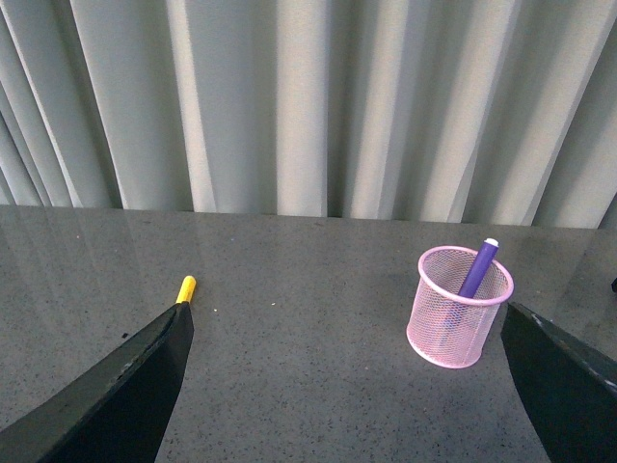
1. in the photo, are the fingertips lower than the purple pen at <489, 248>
Yes.
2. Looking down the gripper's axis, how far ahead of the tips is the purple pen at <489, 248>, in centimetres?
I'd say 24.9 centimetres.
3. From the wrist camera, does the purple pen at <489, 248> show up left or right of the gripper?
It's right for the purple pen at <489, 248>.
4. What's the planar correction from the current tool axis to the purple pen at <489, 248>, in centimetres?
It's 17.3 centimetres to the right and 13.2 centimetres down in the gripper's frame.
